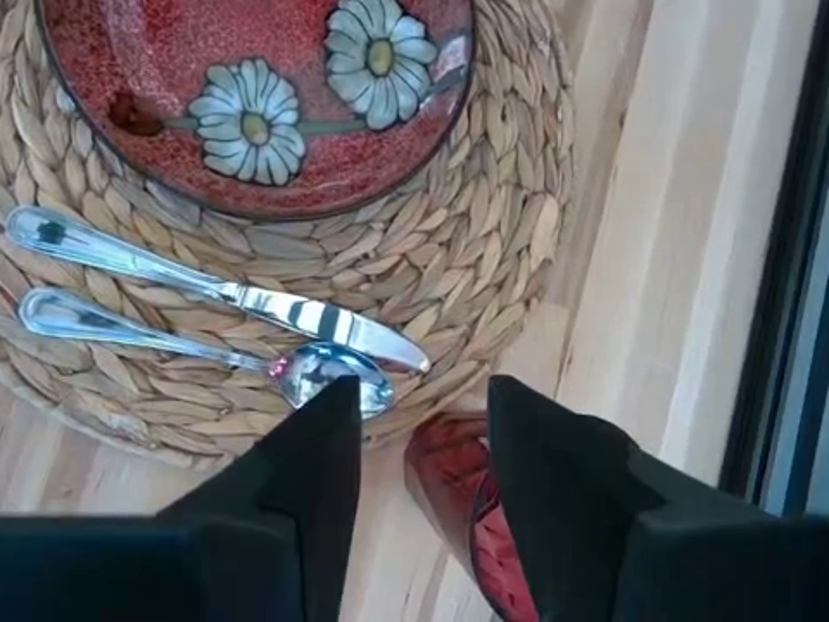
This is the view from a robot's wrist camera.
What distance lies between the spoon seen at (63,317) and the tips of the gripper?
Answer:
Approximately 22.2 centimeters.
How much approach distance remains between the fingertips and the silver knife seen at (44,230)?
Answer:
About 16.2 centimeters.
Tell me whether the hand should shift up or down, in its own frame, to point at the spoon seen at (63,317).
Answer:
Down.
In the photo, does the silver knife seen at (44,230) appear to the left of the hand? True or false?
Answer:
true
